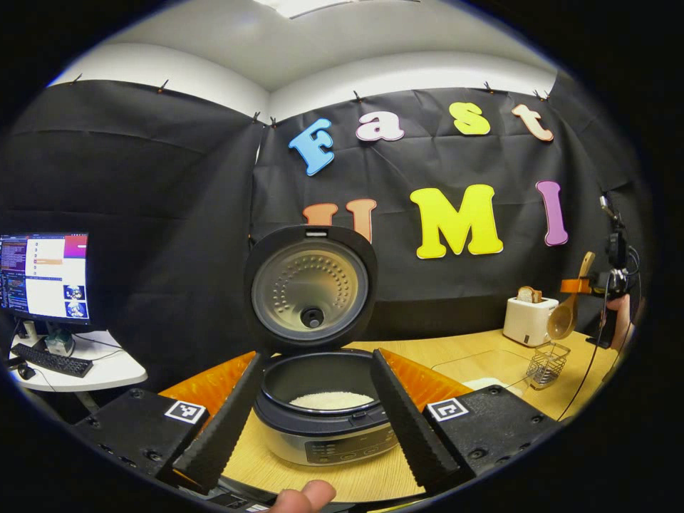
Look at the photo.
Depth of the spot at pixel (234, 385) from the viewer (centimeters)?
The camera is 9.2 centimeters from the spot at pixel (234, 385).
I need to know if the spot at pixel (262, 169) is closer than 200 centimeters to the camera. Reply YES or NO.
YES
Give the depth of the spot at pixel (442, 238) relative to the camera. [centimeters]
74.6 centimeters from the camera.
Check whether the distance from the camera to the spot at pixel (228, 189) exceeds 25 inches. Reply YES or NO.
YES
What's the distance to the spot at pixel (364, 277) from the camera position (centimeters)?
That's 36.4 centimeters.
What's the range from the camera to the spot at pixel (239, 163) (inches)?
Roughly 36.5 inches from the viewpoint.
